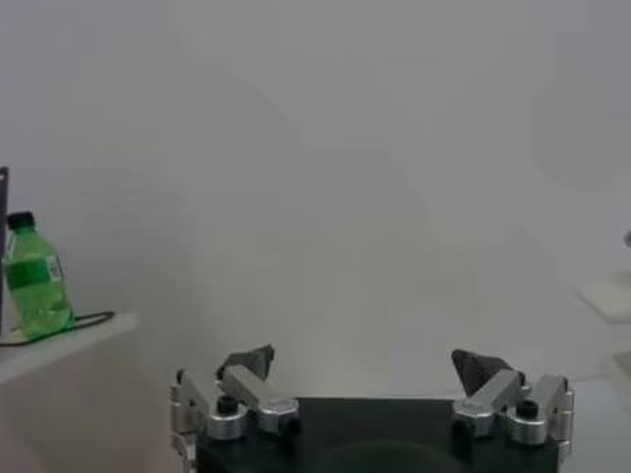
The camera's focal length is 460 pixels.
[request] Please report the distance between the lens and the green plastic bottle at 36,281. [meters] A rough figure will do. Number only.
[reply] 0.61
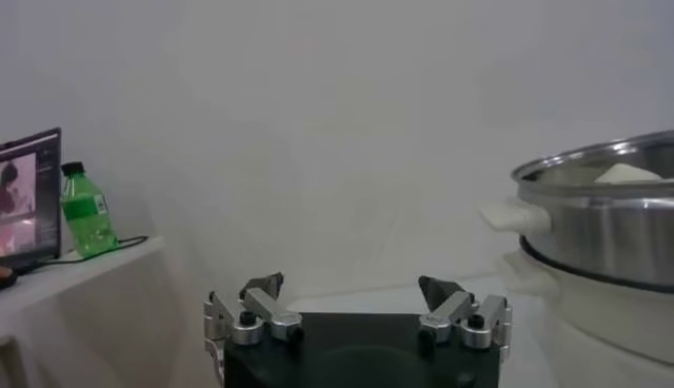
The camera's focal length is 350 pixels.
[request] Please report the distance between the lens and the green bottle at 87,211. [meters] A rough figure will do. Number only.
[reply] 0.59
